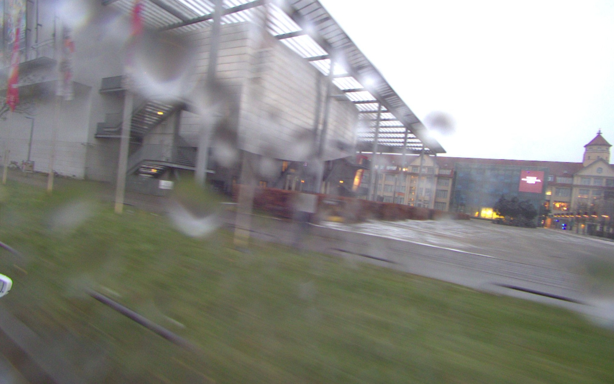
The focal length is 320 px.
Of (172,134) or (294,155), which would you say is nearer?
(172,134)

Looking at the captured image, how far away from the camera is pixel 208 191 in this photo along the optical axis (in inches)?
930

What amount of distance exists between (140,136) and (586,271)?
2706cm

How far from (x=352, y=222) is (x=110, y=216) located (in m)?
11.7

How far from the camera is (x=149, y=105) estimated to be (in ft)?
79.8

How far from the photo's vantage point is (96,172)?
30041 millimetres

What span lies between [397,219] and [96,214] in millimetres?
21009

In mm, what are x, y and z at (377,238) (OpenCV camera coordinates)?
(2549, 1332, 11606)

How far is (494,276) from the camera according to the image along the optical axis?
7.57 metres

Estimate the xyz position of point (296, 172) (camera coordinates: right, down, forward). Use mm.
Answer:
(-1971, -4674, 53319)

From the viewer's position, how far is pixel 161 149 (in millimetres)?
23309

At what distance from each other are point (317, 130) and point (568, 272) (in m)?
8.21

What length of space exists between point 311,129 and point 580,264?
11.4 metres

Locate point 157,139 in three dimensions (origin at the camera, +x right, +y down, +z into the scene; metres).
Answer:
(-11.29, -4.43, 23.64)

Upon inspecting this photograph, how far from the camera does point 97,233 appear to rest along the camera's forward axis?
6583 mm

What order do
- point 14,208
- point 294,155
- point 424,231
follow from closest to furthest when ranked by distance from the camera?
1. point 14,208
2. point 424,231
3. point 294,155

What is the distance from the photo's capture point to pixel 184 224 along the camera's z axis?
9502mm

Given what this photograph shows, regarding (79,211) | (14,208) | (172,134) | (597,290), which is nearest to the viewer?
(597,290)

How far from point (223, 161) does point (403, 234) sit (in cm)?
3344

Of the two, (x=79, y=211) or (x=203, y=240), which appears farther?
(x=79, y=211)

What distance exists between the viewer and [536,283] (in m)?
7.36

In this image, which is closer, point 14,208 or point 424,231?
point 14,208

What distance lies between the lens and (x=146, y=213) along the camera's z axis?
36.7ft
